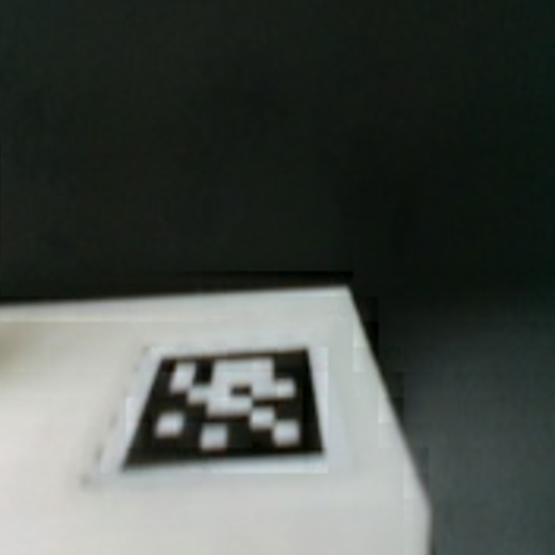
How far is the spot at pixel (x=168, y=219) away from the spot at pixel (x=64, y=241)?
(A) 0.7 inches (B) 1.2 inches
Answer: (A) 0.7 inches
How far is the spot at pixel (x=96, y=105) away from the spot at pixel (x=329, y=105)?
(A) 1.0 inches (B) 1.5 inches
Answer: (B) 1.5 inches
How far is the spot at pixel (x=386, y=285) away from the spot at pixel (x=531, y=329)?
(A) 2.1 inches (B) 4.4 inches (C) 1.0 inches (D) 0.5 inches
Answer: (C) 1.0 inches
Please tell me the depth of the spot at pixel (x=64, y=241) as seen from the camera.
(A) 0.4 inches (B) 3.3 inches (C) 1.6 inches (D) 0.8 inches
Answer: (B) 3.3 inches
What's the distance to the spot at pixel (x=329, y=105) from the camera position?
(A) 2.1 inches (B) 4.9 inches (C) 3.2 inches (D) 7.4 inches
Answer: (C) 3.2 inches
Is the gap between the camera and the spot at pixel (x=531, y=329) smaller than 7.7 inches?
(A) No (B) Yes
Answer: (B) Yes
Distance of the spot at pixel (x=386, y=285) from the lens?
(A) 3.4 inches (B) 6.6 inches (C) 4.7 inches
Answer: (A) 3.4 inches
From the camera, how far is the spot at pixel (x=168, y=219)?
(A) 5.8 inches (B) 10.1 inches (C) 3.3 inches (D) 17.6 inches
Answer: (C) 3.3 inches
